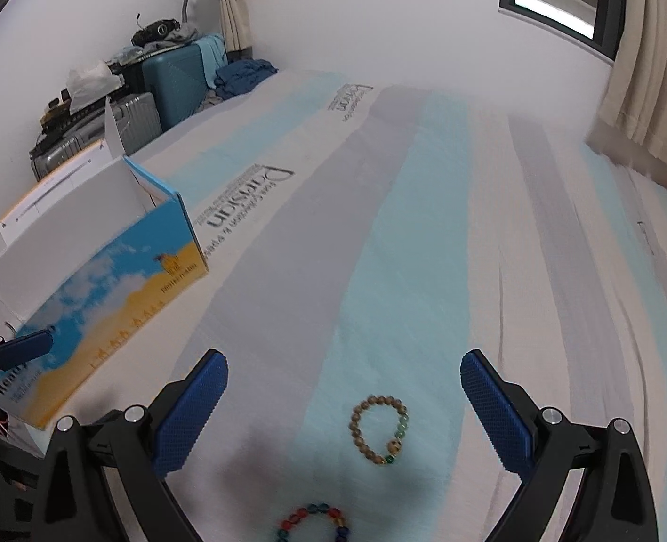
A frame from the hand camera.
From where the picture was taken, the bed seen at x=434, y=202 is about 0.475 m away.
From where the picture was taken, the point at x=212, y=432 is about 0.222 m away.
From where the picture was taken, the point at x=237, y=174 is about 0.530 m away.
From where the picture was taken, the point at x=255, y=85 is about 0.913 m away.
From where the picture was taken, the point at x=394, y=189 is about 0.496 m away.
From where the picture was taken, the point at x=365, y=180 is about 0.515 m away.
